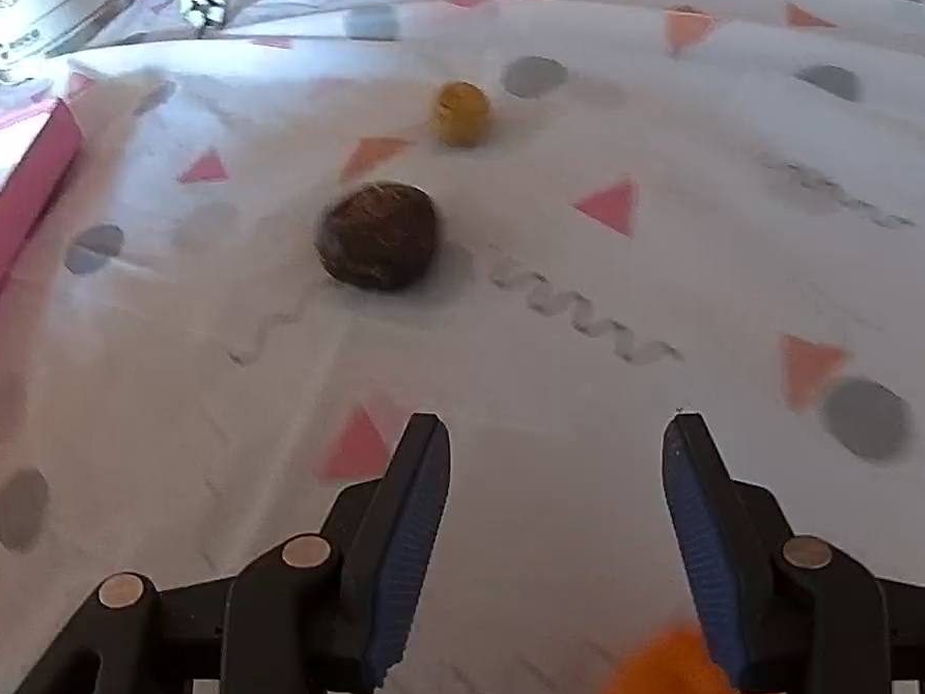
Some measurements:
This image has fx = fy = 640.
Please check if the dark brown fruit at pixel [374, 241]'s width goes beyond 0.8 inches. Yes.
